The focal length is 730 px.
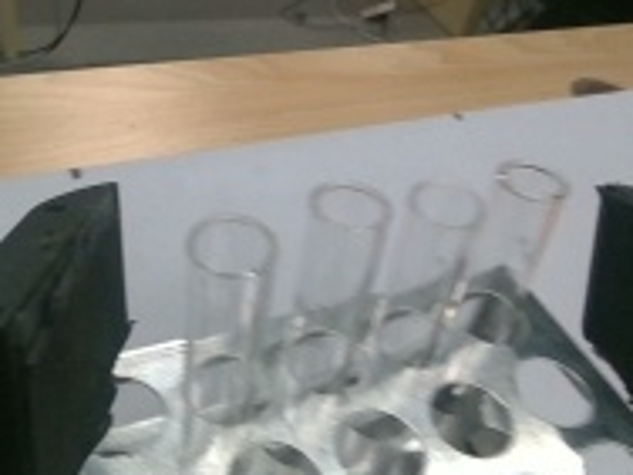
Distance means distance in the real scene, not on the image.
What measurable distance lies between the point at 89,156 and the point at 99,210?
260 mm

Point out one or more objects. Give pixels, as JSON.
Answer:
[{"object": "glass tubes", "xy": [361, 267]}]

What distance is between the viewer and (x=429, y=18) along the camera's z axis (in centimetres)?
202.3

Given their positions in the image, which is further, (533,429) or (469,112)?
(469,112)

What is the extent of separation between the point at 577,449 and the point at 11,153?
269 millimetres

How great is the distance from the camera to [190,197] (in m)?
0.299

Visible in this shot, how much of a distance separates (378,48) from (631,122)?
157 millimetres

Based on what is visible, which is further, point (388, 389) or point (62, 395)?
point (388, 389)

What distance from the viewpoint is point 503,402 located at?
0.539 feet

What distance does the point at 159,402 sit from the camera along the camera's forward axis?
14.6 centimetres

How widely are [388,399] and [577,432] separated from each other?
4.2cm

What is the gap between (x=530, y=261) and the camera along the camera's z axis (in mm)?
171

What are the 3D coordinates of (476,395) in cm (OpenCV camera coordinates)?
(3.5, 3.5, 16.4)

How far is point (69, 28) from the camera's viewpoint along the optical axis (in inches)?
63.24

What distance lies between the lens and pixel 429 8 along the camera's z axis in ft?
6.693

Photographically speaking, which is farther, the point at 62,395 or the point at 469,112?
the point at 469,112

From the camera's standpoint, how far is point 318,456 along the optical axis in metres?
0.145

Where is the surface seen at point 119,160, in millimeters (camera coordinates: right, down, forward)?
(-92, -36, 336)
